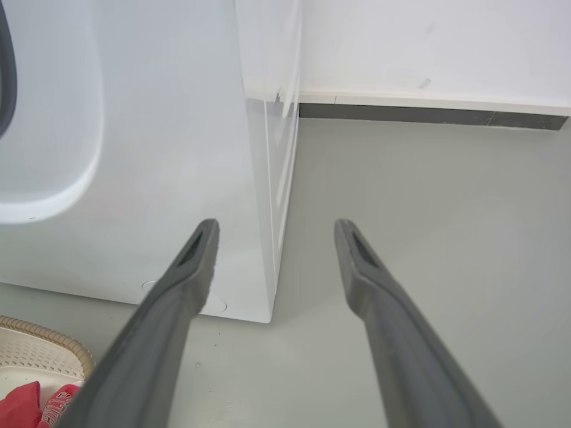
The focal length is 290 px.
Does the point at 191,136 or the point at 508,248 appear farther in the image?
the point at 508,248

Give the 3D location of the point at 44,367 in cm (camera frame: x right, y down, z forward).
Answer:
(-32.6, 20.8, 37.3)

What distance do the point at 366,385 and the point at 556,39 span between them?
0.777 m

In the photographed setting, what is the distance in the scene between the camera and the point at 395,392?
0.065 meters

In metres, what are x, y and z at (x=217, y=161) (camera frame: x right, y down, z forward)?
(-0.046, -0.035, 0.194)

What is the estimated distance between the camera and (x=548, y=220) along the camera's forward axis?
0.579 m

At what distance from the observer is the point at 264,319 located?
16.48 inches

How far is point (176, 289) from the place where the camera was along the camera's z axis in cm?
7.8

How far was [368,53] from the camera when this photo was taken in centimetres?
68.0

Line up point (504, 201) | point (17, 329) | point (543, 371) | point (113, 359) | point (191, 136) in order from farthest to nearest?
1. point (504, 201)
2. point (543, 371)
3. point (17, 329)
4. point (191, 136)
5. point (113, 359)

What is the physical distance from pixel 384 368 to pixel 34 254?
0.432 metres

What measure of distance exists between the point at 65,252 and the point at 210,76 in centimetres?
30.7

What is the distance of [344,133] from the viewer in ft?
2.534

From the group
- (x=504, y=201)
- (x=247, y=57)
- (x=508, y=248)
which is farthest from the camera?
(x=504, y=201)

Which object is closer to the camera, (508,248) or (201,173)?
(201,173)

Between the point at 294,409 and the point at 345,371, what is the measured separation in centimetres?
8.6

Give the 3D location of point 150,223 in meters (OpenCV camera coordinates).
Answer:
(-0.122, 0.008, 0.258)

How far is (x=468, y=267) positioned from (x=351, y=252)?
519mm

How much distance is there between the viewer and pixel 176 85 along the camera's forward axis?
0.154 meters

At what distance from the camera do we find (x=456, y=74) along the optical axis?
2.261 feet

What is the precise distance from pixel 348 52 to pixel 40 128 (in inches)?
25.84

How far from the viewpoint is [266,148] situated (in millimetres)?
240

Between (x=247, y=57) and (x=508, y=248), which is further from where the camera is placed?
(x=508, y=248)
